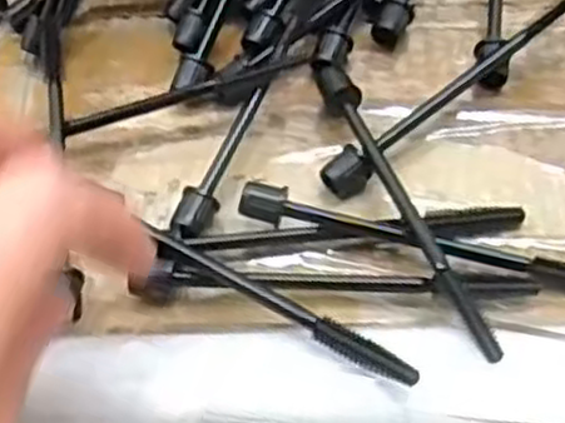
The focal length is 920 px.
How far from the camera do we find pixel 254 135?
0.267 meters

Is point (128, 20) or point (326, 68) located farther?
point (128, 20)

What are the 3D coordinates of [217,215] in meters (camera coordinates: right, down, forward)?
(-0.018, 0.001, 0.248)

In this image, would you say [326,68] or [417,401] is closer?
[417,401]

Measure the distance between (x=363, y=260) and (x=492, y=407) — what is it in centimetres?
5.5

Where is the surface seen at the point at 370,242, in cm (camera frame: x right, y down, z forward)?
(2.3, 0.8, 24.8)

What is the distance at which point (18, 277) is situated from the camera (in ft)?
0.488

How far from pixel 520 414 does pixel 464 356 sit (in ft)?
0.057

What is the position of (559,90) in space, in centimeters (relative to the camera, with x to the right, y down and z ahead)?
(8.1, -3.5, 27.7)

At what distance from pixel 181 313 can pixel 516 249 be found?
8.8 cm

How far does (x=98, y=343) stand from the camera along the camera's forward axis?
0.214m

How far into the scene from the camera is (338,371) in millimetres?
208

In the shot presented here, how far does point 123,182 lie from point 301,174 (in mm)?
50

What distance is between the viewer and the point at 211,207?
0.805 feet

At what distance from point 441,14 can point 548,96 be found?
0.045 meters

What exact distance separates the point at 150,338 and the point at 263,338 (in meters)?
0.027

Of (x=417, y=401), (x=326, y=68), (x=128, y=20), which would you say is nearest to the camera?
(x=417, y=401)

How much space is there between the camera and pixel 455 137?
268mm

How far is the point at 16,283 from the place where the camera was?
0.148m

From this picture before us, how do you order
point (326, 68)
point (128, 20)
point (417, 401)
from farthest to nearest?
point (128, 20), point (326, 68), point (417, 401)

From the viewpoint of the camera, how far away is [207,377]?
0.208 m

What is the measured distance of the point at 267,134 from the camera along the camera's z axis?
0.268 meters
